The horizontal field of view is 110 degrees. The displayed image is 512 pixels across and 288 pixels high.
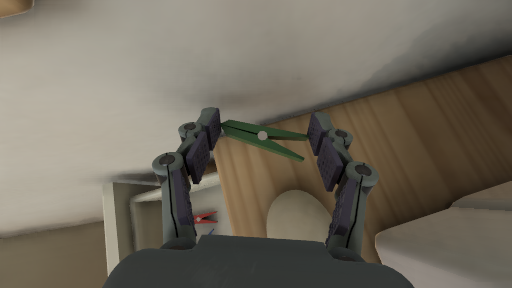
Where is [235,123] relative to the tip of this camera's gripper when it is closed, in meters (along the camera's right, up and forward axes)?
(-0.023, 0.007, 0.010)

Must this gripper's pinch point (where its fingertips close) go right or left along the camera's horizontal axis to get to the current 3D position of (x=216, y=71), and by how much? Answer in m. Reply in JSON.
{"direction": "left", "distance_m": 0.034}

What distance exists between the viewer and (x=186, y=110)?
16.5cm

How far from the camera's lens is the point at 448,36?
177 millimetres

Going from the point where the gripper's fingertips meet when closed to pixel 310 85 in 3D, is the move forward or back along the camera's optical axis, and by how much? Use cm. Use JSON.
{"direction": "forward", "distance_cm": 4.9}

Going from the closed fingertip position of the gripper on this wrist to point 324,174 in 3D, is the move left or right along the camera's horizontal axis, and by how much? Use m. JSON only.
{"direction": "right", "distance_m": 0.036}

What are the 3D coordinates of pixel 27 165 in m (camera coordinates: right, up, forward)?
(-0.219, -0.021, 0.175)

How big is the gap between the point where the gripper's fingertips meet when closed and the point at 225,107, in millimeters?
61

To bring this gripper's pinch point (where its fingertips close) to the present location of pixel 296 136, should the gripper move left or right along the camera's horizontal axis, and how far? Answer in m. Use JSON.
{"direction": "right", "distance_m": 0.026}

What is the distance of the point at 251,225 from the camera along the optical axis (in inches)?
8.22

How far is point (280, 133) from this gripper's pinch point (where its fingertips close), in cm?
1.5

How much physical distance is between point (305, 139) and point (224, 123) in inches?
2.66

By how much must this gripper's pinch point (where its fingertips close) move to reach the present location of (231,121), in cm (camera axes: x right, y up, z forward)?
(-2.6, 0.8, 1.0)

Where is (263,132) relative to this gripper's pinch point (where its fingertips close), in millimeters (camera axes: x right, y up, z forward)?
(0, -1, 7)

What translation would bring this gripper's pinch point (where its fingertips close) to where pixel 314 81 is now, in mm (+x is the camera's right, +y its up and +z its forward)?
(52, 52, 44)

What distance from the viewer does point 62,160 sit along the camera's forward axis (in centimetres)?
18.6

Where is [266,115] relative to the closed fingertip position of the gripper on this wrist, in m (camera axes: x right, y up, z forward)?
(0.007, 0.026, 0.090)

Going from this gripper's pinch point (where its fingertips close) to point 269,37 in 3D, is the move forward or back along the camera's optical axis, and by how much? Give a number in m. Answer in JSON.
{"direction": "back", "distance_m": 0.025}
